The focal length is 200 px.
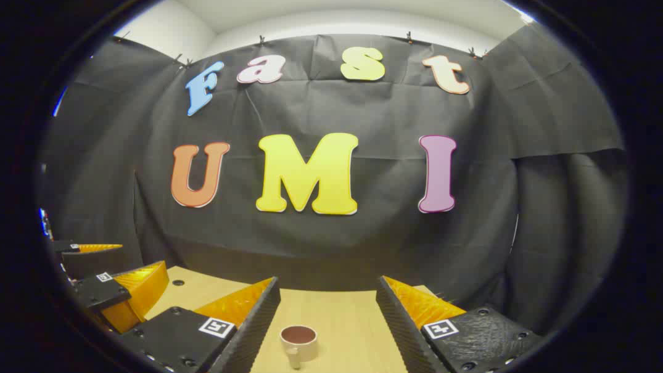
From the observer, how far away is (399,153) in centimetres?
64.9

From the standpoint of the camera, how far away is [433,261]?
2.045 ft

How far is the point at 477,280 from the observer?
607mm

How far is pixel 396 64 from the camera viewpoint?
0.680 m

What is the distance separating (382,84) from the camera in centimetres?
67.2

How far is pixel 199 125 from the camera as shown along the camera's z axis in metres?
0.708

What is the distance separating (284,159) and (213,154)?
1.038 ft

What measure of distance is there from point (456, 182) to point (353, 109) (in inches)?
18.29

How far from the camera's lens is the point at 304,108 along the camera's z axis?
67.5cm

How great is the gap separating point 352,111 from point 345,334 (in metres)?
0.777

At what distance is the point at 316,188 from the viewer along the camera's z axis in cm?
65.2

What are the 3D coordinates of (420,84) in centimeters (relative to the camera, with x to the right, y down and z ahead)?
(35.5, -47.8, 66.8)

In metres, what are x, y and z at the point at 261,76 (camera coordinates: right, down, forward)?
(-0.285, -0.539, 0.707)

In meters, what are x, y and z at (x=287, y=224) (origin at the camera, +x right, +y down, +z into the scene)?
(-0.143, 0.139, 0.644)

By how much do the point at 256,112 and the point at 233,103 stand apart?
0.452 feet

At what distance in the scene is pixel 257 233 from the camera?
64.9cm

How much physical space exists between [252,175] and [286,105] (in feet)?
1.027

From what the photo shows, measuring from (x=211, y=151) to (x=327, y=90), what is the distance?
0.514m
